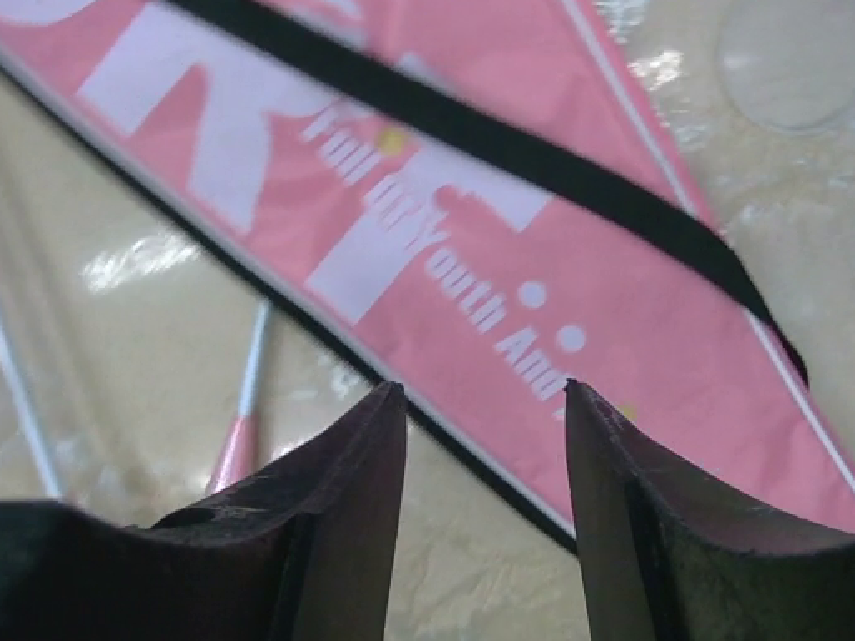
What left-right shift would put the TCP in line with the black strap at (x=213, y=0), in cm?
Left: 10.6 cm.

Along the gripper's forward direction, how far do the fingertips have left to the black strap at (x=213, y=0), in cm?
17.2 cm.

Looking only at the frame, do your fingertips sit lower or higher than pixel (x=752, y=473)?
Higher.

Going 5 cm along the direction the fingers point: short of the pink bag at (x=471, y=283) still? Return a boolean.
True

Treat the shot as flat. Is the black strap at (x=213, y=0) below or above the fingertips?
Above.

